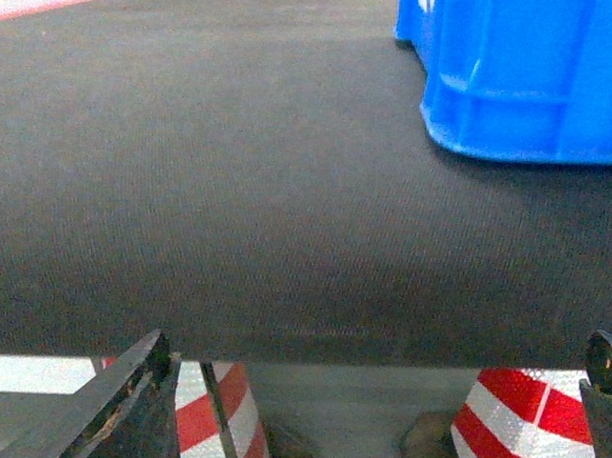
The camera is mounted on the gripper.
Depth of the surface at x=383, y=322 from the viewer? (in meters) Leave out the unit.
0.191
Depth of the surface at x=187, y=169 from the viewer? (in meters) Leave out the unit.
0.238
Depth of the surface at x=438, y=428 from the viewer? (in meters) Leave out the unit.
0.926
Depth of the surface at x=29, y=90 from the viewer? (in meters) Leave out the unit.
0.382
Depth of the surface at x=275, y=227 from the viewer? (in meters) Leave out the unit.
0.201
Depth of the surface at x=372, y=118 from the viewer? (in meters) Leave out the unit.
0.289
